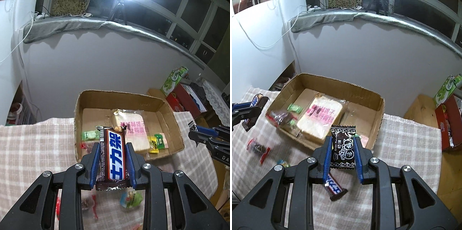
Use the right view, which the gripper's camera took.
- the pink-and-white checked cloth located at (x=402, y=141) → the open brown cardboard box located at (x=369, y=96) length (inches): 5.7
- distance between point (x=374, y=95) and point (x=402, y=155) (inches): 6.4
- more distant: point (x=367, y=185) or point (x=340, y=104): point (x=340, y=104)
- the open brown cardboard box located at (x=369, y=96) depth from viewpoint (inches): 10.4
